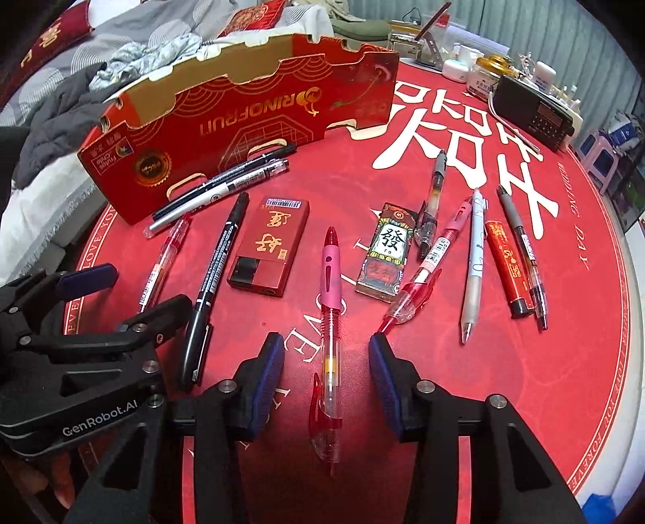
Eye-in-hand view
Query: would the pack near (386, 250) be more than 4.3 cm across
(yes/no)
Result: No
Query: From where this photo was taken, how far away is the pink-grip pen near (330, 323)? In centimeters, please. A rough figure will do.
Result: 13 cm
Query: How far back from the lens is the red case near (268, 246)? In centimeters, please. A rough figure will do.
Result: 14 cm
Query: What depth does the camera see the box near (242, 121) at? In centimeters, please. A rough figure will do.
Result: 16 cm
